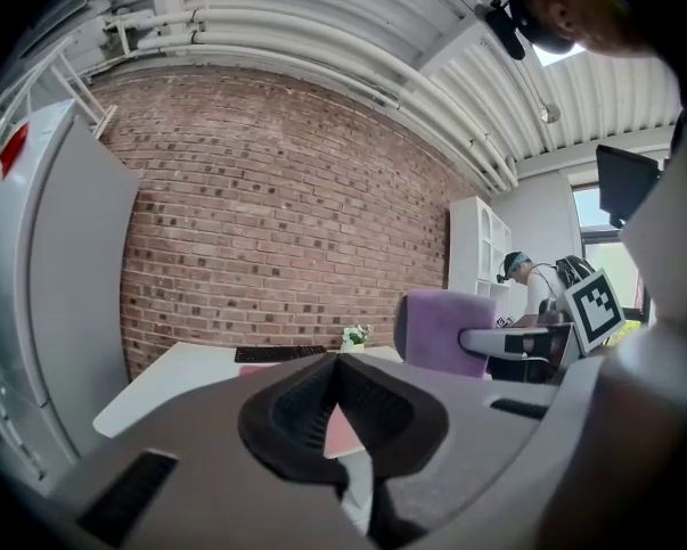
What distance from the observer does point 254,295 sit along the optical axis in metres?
0.781

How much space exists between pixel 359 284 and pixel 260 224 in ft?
2.124

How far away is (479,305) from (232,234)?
91.7cm

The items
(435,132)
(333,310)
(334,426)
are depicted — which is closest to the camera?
(334,426)

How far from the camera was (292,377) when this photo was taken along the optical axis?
0.244 ft

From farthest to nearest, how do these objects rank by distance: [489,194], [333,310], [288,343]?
[489,194] > [333,310] > [288,343]

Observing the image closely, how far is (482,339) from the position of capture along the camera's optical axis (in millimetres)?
162

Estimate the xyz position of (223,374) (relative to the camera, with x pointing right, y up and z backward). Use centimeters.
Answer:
(-44.3, -37.4, -50.9)

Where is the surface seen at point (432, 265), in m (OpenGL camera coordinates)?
(0.740, 0.075, -1.345)

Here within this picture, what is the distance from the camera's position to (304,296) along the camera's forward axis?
894mm

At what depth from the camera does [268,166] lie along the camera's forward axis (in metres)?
0.777

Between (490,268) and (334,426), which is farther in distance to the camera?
(490,268)

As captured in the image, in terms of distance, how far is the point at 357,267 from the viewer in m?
1.029

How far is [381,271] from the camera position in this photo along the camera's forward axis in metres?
1.107

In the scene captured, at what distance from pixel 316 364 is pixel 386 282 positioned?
3.557ft

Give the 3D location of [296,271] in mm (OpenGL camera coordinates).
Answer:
(-243, 18, -871)

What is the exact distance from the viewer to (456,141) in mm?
1268

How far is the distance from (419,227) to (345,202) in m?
0.657

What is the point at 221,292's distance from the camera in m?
0.711

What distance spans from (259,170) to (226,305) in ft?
2.342

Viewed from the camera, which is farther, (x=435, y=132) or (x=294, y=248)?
(x=435, y=132)

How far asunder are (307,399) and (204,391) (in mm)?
48

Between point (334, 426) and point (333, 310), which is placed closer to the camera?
point (334, 426)
